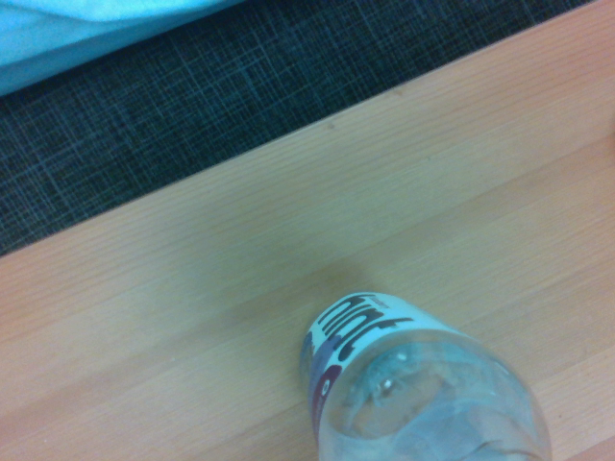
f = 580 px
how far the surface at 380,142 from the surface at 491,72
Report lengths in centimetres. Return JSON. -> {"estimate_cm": 6.0}
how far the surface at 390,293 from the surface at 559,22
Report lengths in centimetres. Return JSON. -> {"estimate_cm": 14.5}
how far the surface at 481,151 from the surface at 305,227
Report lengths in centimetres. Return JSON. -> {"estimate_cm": 8.8}
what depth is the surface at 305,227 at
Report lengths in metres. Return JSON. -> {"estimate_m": 0.259}
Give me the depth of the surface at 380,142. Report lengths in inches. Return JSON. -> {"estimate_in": 10.3}
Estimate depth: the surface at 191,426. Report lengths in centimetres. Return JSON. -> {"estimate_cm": 25.7}
